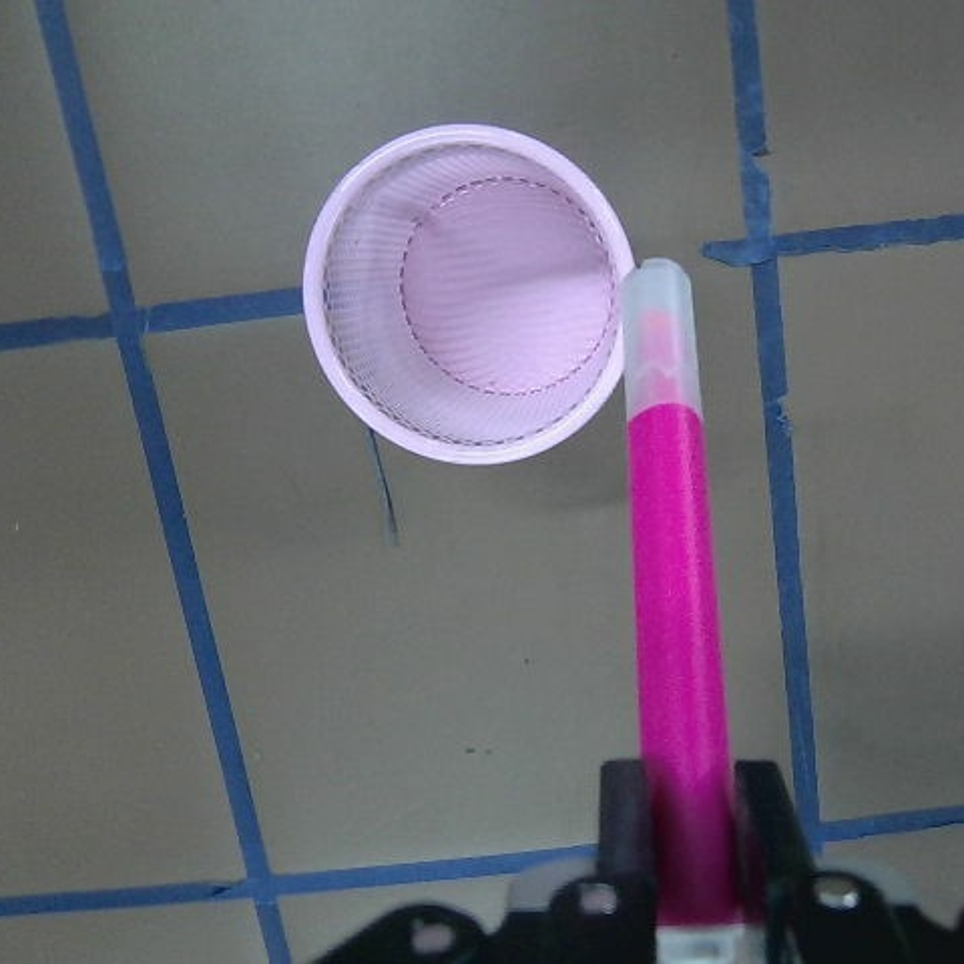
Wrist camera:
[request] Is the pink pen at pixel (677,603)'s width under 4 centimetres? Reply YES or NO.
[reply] YES.
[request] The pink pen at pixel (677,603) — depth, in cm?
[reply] Looks like 17 centimetres.
